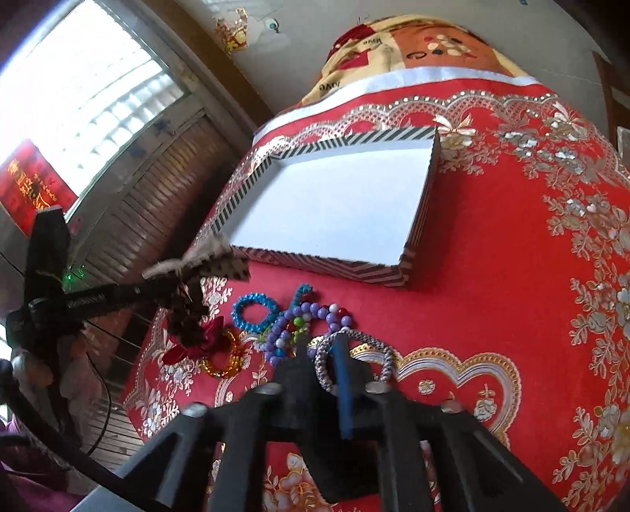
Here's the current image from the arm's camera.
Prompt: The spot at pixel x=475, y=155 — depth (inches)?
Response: 9.1 in

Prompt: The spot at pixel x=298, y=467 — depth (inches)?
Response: 6.1 in

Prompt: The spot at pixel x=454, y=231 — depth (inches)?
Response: 7.9 in

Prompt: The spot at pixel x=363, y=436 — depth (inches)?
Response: 2.5 in

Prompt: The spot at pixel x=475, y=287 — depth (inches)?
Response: 6.5 in

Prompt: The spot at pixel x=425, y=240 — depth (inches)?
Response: 8.3 in

